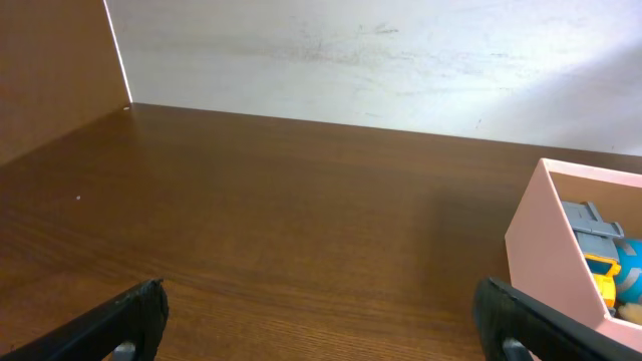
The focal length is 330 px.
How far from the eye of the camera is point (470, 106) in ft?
1.853

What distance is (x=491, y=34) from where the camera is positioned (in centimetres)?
50.1

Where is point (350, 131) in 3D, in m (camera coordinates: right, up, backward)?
(0.050, 0.091, -0.601)

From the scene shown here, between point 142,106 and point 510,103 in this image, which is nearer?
point 510,103

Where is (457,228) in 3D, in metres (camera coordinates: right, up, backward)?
(0.158, -0.055, -0.381)

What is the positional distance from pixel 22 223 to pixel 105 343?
1.375 feet

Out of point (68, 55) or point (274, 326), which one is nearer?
point (274, 326)

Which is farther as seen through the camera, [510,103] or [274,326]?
[510,103]

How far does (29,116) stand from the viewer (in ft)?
1.638

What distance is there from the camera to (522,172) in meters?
0.493

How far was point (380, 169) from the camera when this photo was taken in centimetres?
48.8

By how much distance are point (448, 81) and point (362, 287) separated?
40.3 cm

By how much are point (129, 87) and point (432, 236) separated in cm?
67.0

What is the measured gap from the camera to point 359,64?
56.5 cm

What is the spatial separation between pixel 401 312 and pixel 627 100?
52.9 centimetres

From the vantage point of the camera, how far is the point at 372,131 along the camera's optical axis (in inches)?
23.75

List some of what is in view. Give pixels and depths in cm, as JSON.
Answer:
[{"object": "container", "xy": [557, 246], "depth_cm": 24.2}]

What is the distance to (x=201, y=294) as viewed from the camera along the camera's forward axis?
29.4 centimetres
